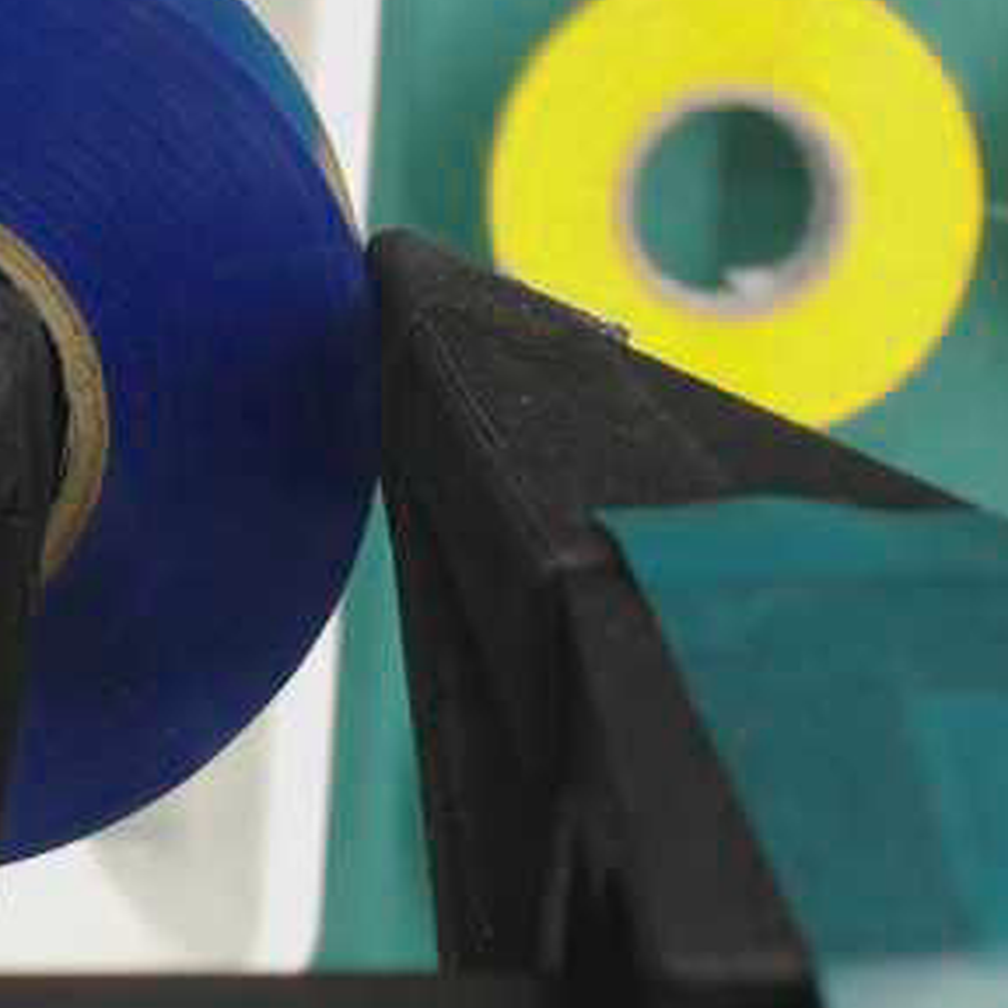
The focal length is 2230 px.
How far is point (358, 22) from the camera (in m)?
0.343
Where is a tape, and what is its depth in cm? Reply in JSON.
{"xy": [824, 330], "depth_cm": 35.2}
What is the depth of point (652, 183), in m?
0.370
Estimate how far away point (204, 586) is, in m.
0.157
